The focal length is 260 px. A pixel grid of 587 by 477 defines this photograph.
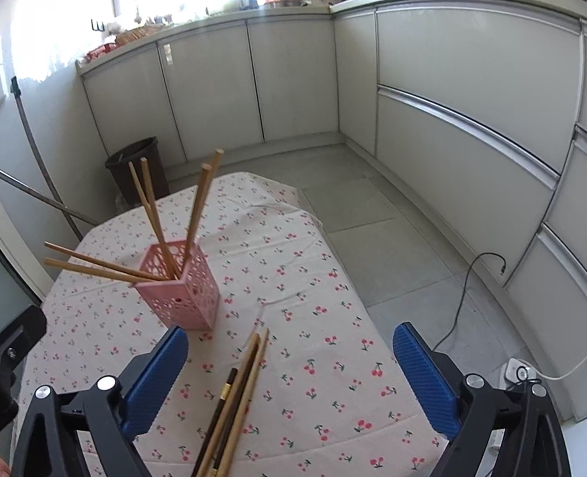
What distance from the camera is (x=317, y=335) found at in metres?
0.298

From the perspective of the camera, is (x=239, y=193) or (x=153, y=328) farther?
(x=239, y=193)

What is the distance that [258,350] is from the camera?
0.290 m

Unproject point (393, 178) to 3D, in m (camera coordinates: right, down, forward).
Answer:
(0.404, -0.246, 0.986)

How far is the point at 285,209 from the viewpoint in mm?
504

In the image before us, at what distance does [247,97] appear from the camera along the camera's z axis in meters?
1.097

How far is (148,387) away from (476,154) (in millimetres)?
711

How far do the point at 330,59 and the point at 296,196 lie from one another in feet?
2.972

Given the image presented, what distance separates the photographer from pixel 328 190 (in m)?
1.038

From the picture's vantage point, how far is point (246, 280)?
376 millimetres

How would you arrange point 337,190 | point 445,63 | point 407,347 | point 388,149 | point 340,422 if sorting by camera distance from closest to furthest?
point 407,347 → point 340,422 → point 445,63 → point 388,149 → point 337,190

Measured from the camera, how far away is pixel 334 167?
1191mm

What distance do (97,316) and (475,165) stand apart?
2.844 feet

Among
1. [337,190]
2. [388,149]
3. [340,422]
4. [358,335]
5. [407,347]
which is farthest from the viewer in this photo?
[337,190]

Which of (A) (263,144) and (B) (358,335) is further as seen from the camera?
(A) (263,144)

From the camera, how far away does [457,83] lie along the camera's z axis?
47.3 cm

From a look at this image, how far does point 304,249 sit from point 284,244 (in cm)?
3.5

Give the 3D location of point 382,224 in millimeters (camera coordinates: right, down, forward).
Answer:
(298, -48, 849)

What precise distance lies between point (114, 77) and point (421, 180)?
1356 millimetres

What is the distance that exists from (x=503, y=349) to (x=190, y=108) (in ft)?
4.814

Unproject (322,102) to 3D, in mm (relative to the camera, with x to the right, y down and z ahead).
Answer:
(148, -693, 1201)

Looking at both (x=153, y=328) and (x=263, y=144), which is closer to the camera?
(x=153, y=328)

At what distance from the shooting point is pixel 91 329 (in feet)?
1.042
